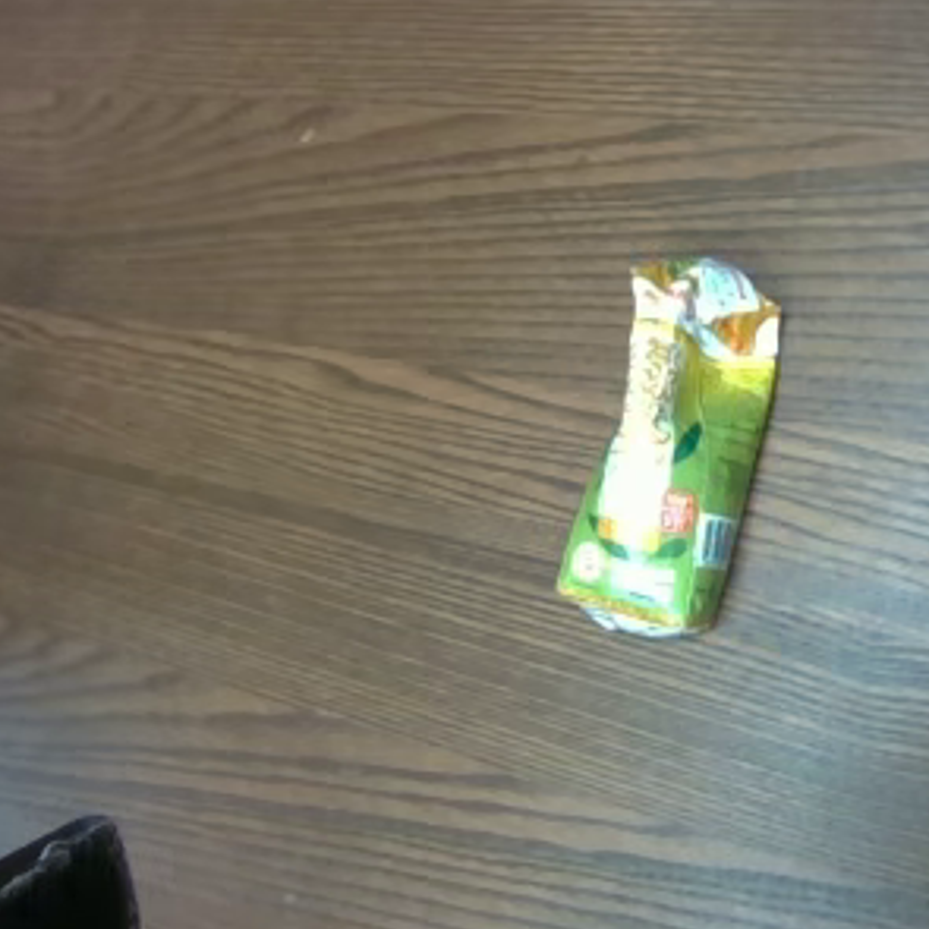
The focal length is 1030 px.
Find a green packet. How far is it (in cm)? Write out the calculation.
Pixel: (647, 555)
Endpoints: (629, 630), (721, 263)
Apparent size = √((721 − 629)² + (630 − 263)²) = 378 px
Real size ≈ 14.1 cm
Depth = focal length × real size / apparent size = 1030 × 14.1 / 378 = 38.4 cm
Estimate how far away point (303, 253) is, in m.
0.491
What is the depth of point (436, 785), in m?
0.437
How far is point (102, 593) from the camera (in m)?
0.509
